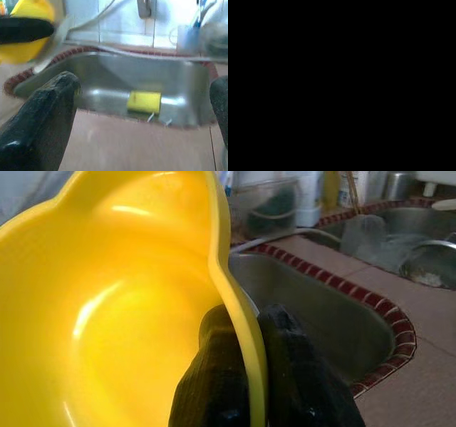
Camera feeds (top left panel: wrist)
what is distance of the sponge at [143, 102] to the camera
No need to be exact.
about 59 centimeters
So how far away from us is point [185, 9] in this picture? No need to be exact.
about 57 centimeters
From the camera, how far is point [210, 3]? No need to be exact.
about 47 centimeters
Identify whichever of point [91, 95] and point [13, 109] lies farther from the camera.
point [91, 95]
